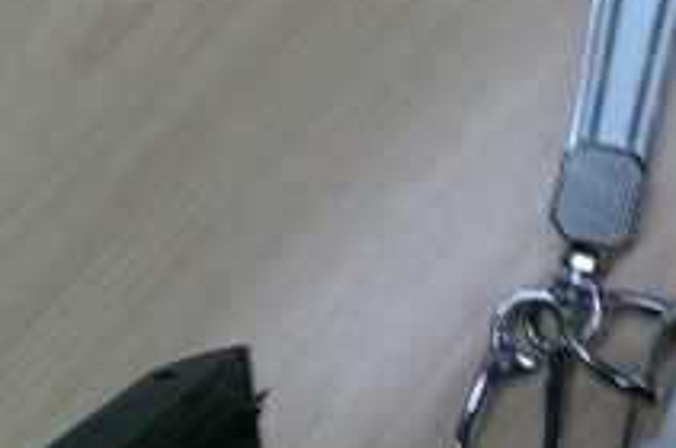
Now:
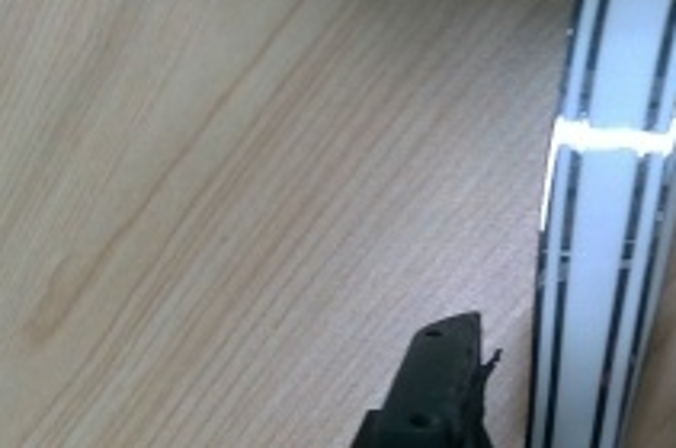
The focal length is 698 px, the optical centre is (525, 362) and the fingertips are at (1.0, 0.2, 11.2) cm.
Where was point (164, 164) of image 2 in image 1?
out of view
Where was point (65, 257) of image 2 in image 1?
out of view
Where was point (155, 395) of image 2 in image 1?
[205, 118]
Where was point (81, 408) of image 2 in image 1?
[125, 133]
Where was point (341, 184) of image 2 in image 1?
out of view
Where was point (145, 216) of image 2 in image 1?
out of view
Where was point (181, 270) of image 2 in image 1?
out of view
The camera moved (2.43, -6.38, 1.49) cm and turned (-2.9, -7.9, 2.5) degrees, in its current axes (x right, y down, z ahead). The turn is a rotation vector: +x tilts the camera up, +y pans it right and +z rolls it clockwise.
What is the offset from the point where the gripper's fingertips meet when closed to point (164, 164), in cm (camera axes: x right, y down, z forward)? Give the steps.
In image 1: out of view, so can't triangulate
Estimated depth: about 13.1 cm
Right of the camera = (x - centre x) * depth / focal length = (164 - 525) * 13.1 / 698 = -6.8 cm
Down from the camera = (y - centre y) * depth / focal length = (164 - 362) * 13.1 / 698 = -3.7 cm
Offset = (right, down, depth) - fingertips = (-6.8, -3.7, 13.1) - (1.0, 0.2, 11.2) = (-7.8, -3.9, 1.9) cm
Between the fingers? no
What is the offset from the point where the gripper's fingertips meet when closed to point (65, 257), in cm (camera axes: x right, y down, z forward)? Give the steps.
In image 1: out of view, so can't triangulate
Estimated depth: about 14.1 cm
Right of the camera = (x - centre x) * depth / focal length = (65 - 525) * 14.1 / 698 = -9.3 cm
Down from the camera = (y - centre y) * depth / focal length = (257 - 362) * 14.1 / 698 = -2.1 cm
Offset = (right, down, depth) - fingertips = (-9.3, -2.1, 14.1) - (1.0, 0.2, 11.2) = (-10.3, -2.3, 2.9) cm
Between the fingers? no
